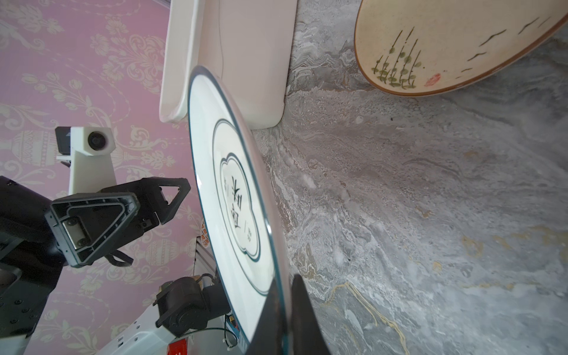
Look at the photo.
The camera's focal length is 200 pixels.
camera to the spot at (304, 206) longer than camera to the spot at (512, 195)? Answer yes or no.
yes
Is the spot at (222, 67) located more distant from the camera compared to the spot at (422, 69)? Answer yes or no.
yes
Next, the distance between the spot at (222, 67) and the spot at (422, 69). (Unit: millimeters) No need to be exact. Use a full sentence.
Measured point to point, the spot at (222, 67) and the spot at (422, 69) are 252 mm apart.
